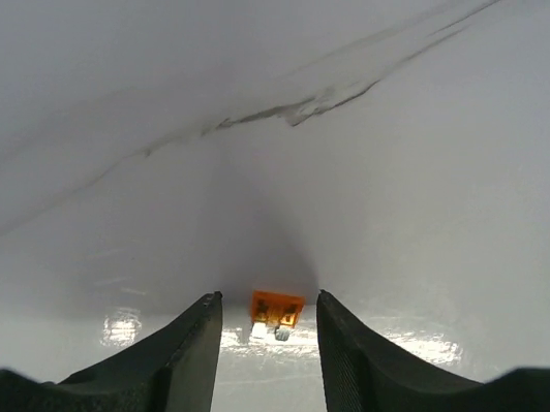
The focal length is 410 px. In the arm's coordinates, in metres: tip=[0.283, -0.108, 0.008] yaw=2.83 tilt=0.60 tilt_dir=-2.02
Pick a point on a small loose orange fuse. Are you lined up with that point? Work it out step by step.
Small loose orange fuse: pixel (276, 312)
Spot straight below the gripper: (251, 294)
Offset right in the image ≈ 0.009 m
Offset up in the image ≈ -0.008 m
Image right, in the arm's axes = (cos(yaw), sin(yaw)) = (cos(2.83), sin(2.83)) = (-0.952, 0.307)
Image up, in the arm's axes = (-sin(yaw), cos(yaw)) = (-0.307, -0.952)
Move = offset right · image right + offset up · image up = 0.009 · (-0.952, 0.307) + (-0.008) · (-0.307, -0.952) = (-0.006, 0.010) m
New position = tip + move = (0.283, -0.108) + (-0.006, 0.010) = (0.277, -0.098) m
Distance to move = √((-0.006)² + 0.010²) = 0.012 m
Lined up (within 0.02 m)? 0.012 < 0.02, so yes
